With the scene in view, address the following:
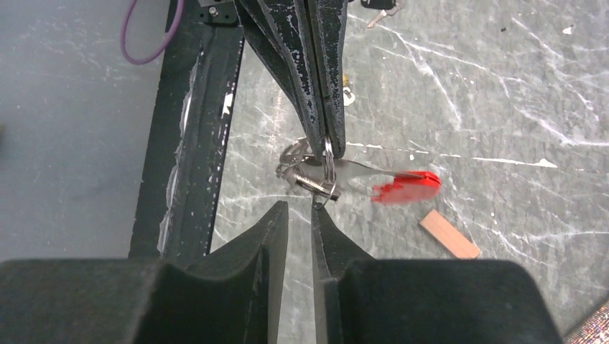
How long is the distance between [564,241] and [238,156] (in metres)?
0.43

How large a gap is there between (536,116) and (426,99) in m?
0.14

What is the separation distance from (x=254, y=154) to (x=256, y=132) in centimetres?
3.2

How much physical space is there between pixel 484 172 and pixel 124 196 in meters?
0.50

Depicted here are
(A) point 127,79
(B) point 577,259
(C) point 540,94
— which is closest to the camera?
(B) point 577,259

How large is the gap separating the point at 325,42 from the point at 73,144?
0.52m

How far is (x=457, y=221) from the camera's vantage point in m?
0.39

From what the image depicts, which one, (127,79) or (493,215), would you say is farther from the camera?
(127,79)

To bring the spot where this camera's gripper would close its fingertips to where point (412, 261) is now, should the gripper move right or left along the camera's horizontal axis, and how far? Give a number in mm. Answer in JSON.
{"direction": "right", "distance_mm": 17}

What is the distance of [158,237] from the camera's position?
0.44m

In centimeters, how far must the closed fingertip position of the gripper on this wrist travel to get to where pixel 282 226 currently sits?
3.0

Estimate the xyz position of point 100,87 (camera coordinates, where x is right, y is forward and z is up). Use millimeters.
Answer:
(-324, 478, 130)

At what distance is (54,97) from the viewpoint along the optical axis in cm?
48.8

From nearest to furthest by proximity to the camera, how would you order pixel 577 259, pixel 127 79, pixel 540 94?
pixel 577 259 → pixel 540 94 → pixel 127 79

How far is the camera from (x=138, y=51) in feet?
1.56

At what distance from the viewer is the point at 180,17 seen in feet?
1.55

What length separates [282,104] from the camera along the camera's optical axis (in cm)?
44.1

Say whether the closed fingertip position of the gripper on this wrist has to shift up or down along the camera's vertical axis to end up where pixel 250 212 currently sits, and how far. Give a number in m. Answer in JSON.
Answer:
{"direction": "down", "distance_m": 0.039}

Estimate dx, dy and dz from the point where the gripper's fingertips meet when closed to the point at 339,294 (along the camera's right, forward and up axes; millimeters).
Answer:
(10, -106, 2)

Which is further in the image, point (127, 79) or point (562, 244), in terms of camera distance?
point (127, 79)

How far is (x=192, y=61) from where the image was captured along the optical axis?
1.513ft

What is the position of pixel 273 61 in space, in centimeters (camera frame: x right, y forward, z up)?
(-1.7, 14.4, 5.0)

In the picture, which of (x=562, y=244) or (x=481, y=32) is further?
(x=481, y=32)

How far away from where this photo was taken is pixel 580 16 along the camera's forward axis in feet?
1.31

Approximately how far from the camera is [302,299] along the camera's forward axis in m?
0.41

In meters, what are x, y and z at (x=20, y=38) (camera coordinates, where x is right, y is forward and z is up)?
(-0.477, 0.509, 0.218)
